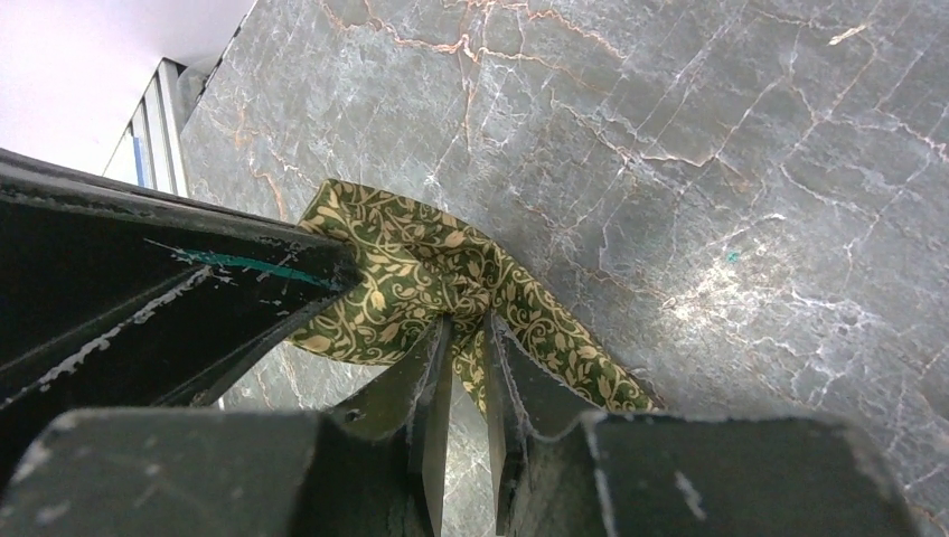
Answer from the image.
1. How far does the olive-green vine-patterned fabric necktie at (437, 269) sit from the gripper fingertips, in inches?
0.9 inches.
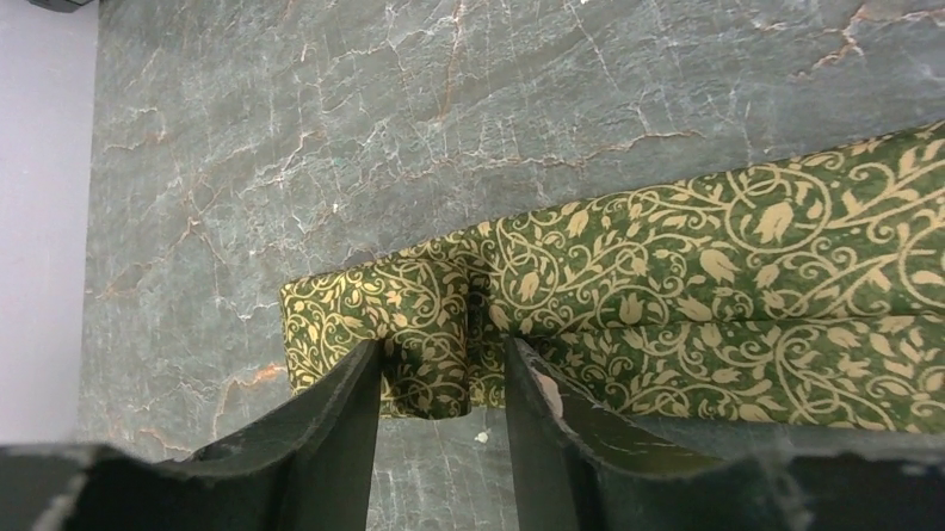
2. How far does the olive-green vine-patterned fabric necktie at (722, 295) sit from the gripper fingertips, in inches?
2.9 inches.
